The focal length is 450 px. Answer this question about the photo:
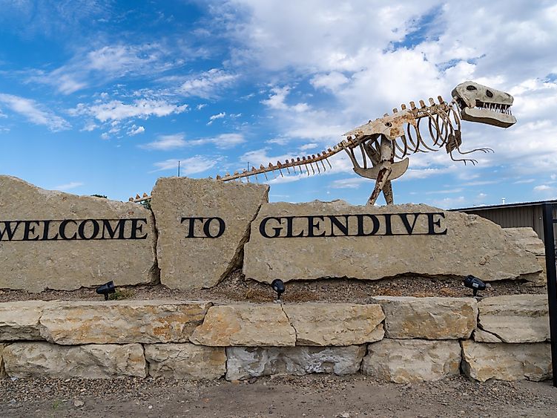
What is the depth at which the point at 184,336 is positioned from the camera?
15.2 feet

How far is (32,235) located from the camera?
230 inches

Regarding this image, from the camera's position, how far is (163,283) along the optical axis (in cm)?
562

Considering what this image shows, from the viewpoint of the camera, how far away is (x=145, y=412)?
392 cm

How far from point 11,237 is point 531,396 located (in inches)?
244

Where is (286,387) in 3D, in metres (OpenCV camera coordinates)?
(0.08, 1.74, 4.38)

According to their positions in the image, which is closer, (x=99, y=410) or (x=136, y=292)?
(x=99, y=410)

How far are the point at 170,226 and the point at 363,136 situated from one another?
4.08m

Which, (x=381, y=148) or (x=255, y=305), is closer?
(x=255, y=305)

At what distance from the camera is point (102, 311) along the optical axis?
184 inches

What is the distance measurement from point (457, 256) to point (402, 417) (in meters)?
2.29

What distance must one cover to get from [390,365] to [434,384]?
439mm

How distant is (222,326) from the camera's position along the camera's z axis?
15.0 ft

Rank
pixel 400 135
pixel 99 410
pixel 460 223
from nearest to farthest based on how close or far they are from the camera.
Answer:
1. pixel 99 410
2. pixel 460 223
3. pixel 400 135

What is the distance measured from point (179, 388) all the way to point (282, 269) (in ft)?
5.83

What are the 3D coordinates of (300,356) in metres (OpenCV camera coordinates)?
(0.23, 1.51, 4.62)

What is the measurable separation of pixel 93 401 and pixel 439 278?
398cm

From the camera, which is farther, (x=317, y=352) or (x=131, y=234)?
(x=131, y=234)

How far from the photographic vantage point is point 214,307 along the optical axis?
4.61m

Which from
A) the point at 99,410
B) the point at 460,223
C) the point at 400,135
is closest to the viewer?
the point at 99,410

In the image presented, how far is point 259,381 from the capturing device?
179 inches

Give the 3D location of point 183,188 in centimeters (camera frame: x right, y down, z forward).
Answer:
(-121, -26, 574)

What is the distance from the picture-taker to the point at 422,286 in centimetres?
536
